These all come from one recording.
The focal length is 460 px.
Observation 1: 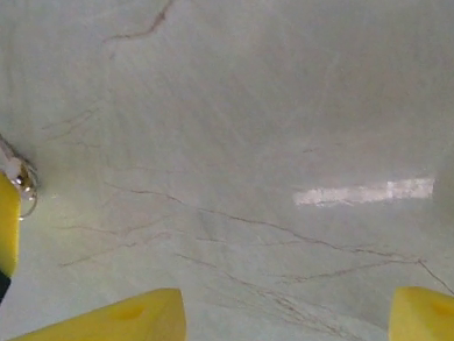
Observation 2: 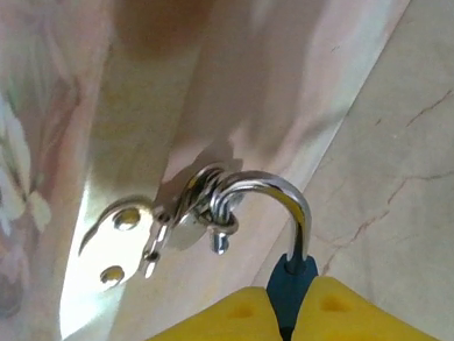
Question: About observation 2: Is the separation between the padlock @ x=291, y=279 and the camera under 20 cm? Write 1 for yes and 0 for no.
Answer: 1

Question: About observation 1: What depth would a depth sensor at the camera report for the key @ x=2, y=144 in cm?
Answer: It's roughly 19.0 cm from the lens.

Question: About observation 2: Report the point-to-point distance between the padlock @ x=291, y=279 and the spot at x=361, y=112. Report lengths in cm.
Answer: My estimate is 5.9 cm.

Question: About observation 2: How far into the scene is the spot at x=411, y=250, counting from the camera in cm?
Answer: 12.8 cm or so.

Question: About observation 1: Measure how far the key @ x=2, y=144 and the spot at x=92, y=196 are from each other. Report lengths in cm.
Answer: The distance is about 4.7 cm.

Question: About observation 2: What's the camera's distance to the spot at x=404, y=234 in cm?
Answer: That's 12.9 cm.

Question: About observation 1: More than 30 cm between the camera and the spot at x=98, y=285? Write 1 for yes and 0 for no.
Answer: 0

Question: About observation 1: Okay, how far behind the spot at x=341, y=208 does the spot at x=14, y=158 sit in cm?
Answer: by 7.5 cm

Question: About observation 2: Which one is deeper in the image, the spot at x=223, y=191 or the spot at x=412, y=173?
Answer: I'd go with the spot at x=412, y=173.

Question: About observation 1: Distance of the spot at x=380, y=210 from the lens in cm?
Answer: Somewhere near 10.8 cm.

